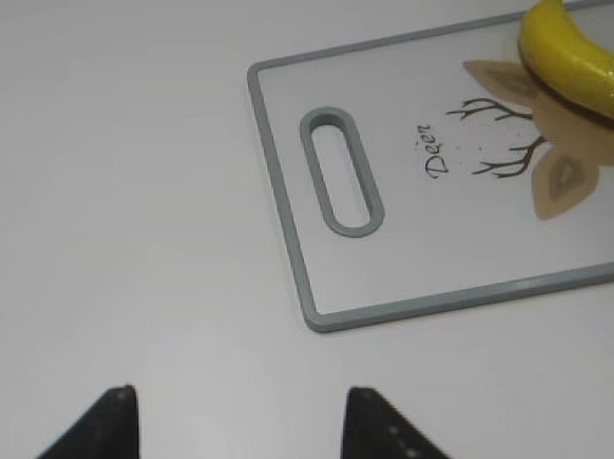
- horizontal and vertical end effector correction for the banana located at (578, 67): right: 227 millimetres, up: 61 millimetres
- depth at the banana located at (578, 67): 398 millimetres
